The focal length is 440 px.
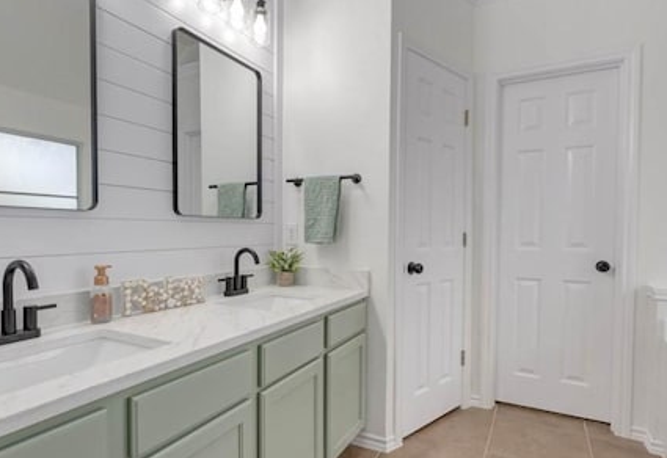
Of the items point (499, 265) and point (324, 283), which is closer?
point (324, 283)

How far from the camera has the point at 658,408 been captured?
7.97ft

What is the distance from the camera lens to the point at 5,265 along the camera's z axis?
123 centimetres

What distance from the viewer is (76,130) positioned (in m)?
1.44

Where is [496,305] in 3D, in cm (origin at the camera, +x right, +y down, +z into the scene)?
(104, 50, 294)

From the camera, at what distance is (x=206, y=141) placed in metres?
2.01

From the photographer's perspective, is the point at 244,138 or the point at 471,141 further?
the point at 471,141

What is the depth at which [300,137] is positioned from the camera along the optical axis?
8.30 ft

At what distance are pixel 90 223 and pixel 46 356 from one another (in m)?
0.50

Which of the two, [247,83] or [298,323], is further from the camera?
[247,83]

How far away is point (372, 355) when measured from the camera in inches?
92.1

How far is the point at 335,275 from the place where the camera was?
2406 millimetres

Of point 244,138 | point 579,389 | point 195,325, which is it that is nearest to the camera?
point 195,325

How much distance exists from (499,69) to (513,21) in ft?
0.99

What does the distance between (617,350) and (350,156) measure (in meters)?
1.89

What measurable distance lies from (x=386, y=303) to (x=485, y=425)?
3.46ft

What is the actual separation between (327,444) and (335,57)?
195cm

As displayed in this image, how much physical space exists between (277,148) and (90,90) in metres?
1.18

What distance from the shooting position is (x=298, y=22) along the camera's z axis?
2.55 meters

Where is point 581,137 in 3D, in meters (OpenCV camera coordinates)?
(1.46, -0.54, 2.78)

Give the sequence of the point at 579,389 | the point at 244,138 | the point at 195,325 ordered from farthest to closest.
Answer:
the point at 579,389 > the point at 244,138 > the point at 195,325

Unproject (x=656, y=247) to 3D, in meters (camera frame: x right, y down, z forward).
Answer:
(1.73, 0.10, 2.54)

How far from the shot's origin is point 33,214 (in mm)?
1311
